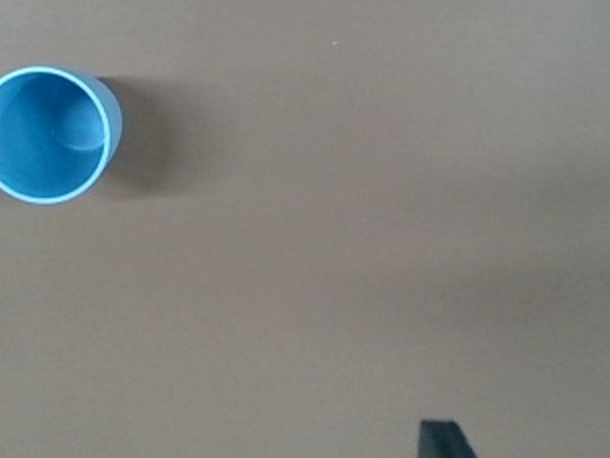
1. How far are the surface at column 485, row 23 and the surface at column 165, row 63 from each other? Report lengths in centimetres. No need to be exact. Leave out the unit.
22
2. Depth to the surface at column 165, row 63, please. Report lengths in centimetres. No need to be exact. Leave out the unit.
53
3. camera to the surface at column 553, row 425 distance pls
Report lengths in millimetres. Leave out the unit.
609
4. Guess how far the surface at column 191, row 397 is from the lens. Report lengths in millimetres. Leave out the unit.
589
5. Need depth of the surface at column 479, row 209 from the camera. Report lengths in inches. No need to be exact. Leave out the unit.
22
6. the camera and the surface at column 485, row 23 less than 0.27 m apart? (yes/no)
no
